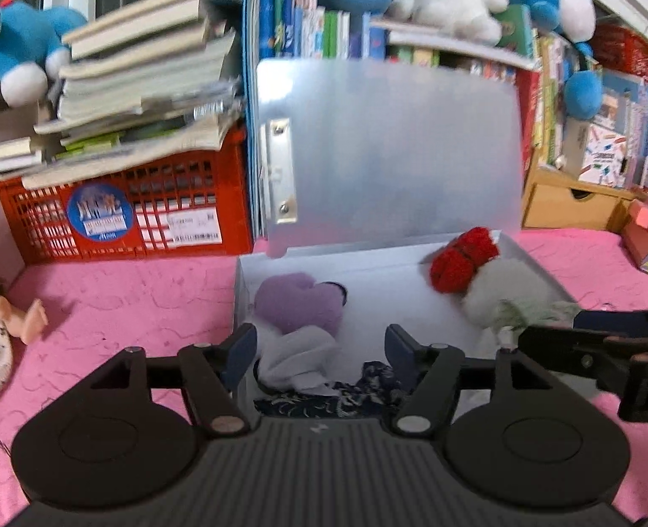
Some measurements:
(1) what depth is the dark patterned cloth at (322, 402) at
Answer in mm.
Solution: Its depth is about 167 millimeters.
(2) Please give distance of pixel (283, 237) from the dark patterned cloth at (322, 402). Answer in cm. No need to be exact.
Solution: It comes to 17 centimeters.
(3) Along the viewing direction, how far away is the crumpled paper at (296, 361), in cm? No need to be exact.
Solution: Estimated at 18 centimeters.
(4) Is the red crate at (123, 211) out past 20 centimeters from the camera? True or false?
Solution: True.
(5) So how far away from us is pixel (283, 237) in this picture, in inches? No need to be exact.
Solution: Maybe 12 inches.
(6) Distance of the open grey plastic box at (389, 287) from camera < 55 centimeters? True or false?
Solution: True.
